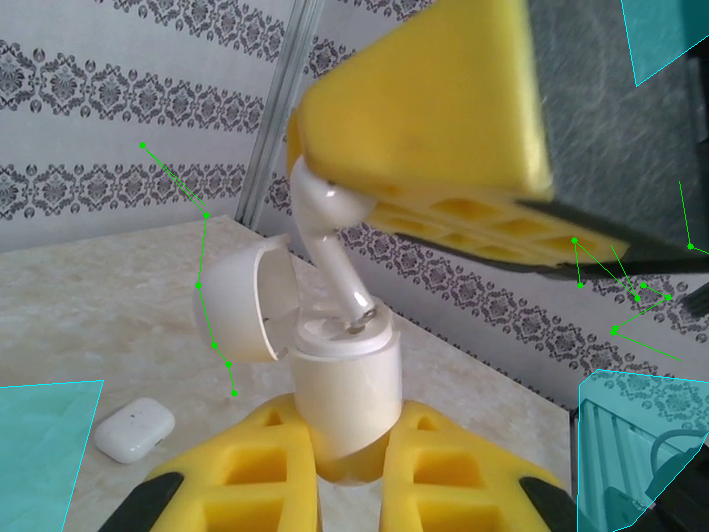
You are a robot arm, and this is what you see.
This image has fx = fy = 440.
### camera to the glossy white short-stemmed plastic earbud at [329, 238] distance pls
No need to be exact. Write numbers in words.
Eighty millimetres

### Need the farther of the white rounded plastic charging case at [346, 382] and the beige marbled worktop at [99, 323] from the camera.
The beige marbled worktop

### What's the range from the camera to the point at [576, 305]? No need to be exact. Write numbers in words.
Seven hundred millimetres

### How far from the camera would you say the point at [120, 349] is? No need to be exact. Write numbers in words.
Four hundred fifty-two millimetres

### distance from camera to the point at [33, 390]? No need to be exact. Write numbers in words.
Three hundred seventy-three millimetres

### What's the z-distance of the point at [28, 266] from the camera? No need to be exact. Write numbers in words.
Five hundred sixteen millimetres

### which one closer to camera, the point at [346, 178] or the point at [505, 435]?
The point at [346, 178]

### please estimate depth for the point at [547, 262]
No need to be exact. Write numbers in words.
Ninety-six millimetres

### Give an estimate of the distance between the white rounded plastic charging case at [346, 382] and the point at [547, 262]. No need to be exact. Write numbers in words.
Fifty-four millimetres

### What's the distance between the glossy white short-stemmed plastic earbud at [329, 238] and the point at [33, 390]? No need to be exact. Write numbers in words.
Four hundred twelve millimetres

